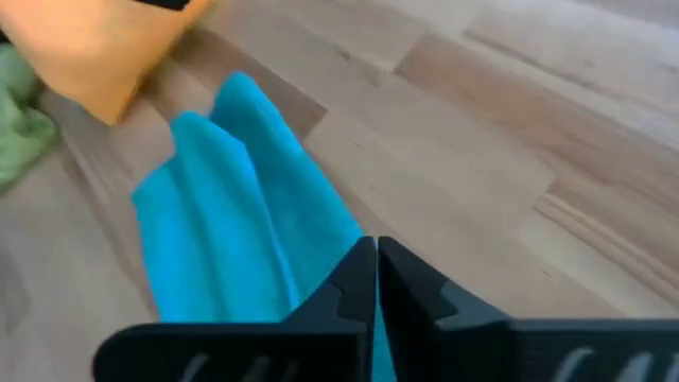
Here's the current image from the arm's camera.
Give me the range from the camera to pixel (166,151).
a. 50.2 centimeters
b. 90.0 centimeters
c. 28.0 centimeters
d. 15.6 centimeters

c

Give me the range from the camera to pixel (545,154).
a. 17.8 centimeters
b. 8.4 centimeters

a

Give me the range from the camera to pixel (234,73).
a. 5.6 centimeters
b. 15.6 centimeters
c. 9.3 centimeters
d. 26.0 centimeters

d

